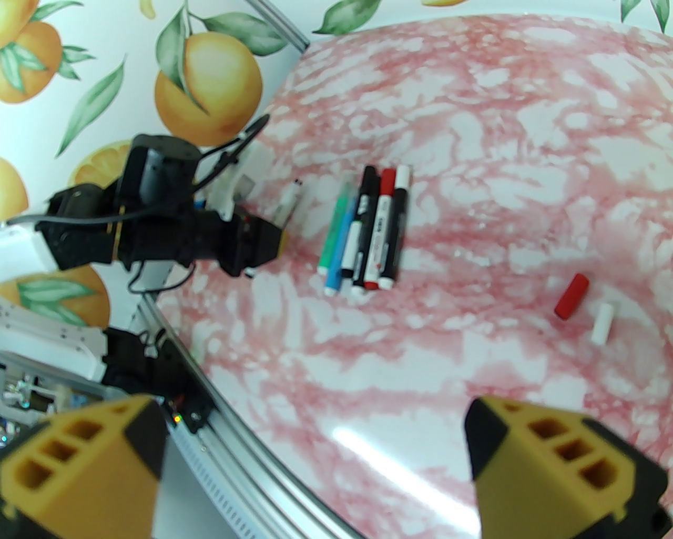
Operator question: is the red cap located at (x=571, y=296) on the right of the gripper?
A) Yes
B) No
A) Yes
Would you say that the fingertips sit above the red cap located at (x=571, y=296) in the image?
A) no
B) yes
A) no
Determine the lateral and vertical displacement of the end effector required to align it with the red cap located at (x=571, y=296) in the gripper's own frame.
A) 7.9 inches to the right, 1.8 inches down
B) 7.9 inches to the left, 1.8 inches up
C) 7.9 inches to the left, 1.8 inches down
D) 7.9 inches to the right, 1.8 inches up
A) 7.9 inches to the right, 1.8 inches down
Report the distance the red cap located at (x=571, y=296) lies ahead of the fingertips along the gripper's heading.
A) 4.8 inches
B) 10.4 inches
A) 4.8 inches
